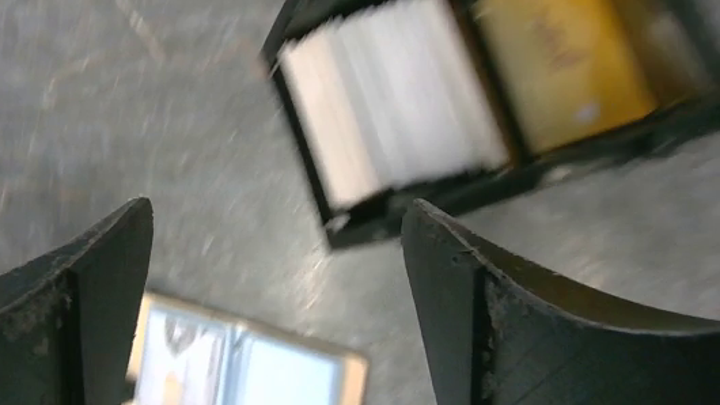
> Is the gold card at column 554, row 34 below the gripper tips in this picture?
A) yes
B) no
B)
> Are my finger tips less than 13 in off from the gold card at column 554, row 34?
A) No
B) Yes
B)
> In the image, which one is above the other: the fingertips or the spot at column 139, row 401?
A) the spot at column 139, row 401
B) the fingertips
B)
